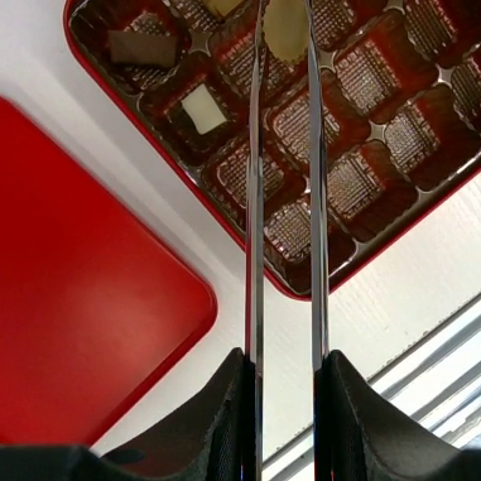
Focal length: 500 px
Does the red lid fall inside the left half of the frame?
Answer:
Yes
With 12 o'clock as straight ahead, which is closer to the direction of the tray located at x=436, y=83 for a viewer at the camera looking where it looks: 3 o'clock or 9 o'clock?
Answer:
3 o'clock
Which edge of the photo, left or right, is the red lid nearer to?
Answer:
Left
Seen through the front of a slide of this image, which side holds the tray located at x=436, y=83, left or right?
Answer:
Right
